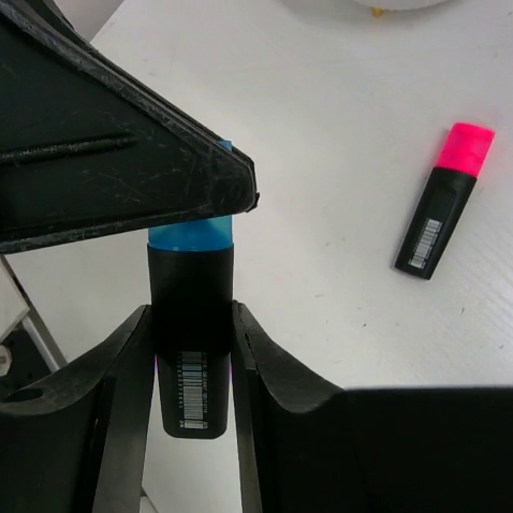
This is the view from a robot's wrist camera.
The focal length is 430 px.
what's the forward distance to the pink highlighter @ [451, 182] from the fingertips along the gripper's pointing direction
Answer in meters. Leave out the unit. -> 0.130
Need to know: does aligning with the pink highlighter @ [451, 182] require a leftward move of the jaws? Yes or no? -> No
